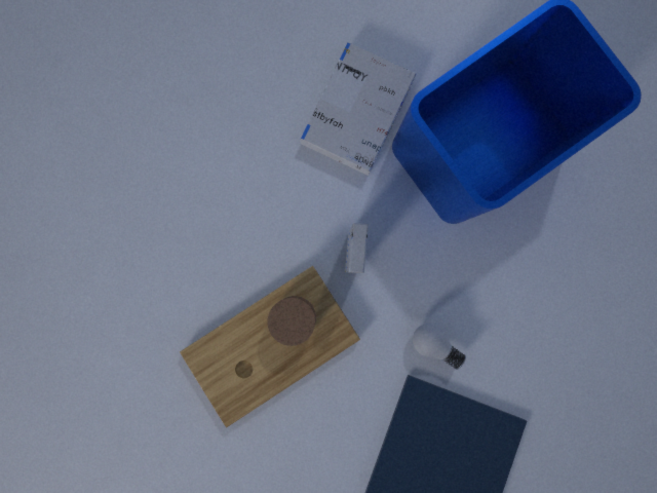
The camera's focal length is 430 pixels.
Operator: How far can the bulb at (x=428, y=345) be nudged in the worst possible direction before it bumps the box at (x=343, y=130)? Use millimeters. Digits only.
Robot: 110
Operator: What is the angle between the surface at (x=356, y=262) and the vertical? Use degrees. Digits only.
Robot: 89
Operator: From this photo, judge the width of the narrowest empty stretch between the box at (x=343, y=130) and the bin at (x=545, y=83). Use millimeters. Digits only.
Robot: 5
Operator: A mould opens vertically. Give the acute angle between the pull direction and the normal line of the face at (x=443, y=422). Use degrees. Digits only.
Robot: 0
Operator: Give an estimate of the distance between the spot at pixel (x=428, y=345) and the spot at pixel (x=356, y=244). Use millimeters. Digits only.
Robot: 91
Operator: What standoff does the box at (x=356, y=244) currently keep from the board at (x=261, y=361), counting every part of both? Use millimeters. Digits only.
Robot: 16
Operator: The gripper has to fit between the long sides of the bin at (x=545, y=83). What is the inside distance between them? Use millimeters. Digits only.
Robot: 70
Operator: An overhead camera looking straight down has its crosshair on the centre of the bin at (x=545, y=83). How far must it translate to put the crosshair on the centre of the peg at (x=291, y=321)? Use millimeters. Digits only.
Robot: 182
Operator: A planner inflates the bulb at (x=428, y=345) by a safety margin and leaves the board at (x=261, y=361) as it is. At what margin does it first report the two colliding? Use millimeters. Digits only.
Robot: 35
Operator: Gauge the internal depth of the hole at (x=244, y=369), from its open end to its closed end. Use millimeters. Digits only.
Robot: 4
